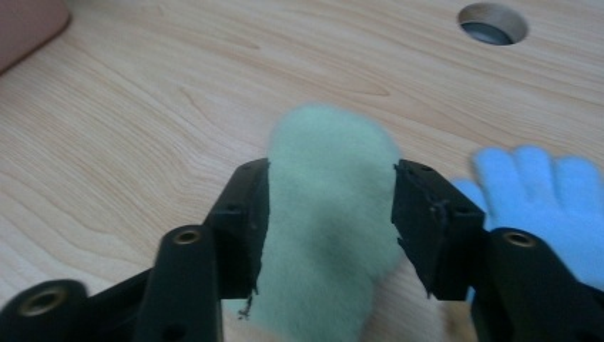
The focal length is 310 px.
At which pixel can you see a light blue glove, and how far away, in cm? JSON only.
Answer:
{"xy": [549, 185], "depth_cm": 15.3}

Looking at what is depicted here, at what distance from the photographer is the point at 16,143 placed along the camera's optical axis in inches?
7.40

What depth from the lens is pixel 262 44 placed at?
22.5 cm

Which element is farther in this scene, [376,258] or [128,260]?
[128,260]

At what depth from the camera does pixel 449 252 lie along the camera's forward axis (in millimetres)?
69

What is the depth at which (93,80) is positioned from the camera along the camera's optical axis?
0.21 metres

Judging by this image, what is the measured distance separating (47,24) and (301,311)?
0.895 ft

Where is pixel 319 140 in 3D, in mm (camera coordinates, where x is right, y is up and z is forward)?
(9, 14, 148)

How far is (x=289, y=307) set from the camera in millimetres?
109

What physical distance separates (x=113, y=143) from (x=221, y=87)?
0.07m

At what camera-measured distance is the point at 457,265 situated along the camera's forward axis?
69 mm

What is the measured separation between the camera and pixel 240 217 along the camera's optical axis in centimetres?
6.9

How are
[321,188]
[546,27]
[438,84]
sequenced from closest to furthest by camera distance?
1. [321,188]
2. [438,84]
3. [546,27]

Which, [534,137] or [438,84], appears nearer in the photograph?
[534,137]

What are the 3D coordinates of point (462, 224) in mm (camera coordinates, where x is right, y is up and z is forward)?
(35, -12, 67)

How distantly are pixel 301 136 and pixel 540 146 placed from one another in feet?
0.46

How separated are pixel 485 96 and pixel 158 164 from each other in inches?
8.04

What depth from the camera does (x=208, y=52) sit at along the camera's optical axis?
0.22 m

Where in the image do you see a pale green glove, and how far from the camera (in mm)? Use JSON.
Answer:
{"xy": [331, 143], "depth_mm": 145}
